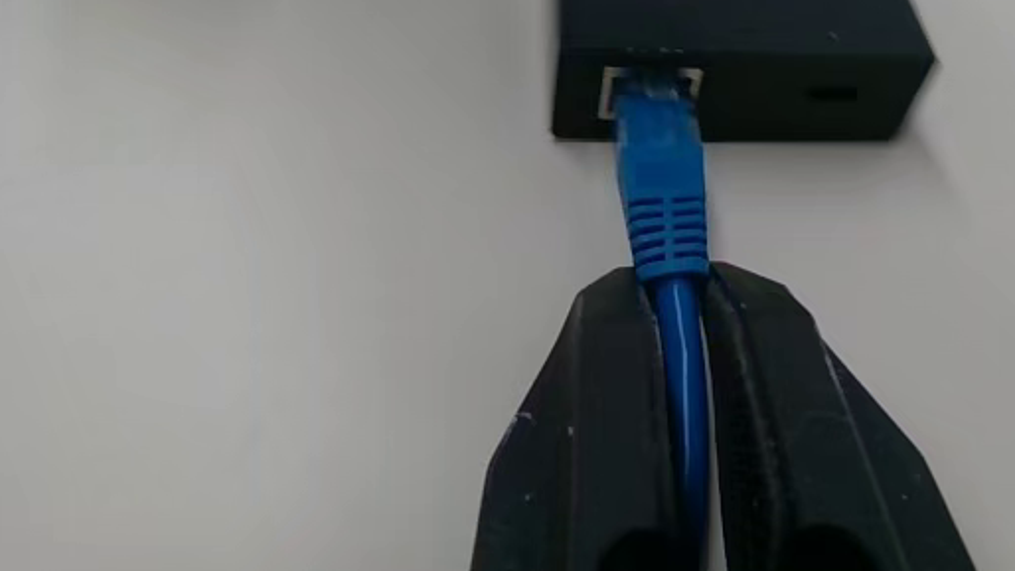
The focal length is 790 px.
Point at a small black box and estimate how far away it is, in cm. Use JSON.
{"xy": [798, 4], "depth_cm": 11.2}
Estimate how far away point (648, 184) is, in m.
0.098
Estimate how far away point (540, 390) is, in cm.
7.1
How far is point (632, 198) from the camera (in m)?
0.097
